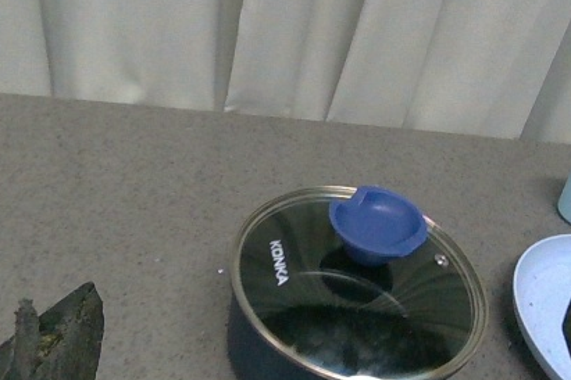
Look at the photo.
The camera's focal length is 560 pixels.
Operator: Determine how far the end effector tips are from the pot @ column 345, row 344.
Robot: 227 mm.
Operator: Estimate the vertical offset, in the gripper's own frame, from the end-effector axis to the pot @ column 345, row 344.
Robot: Down: 162 mm.
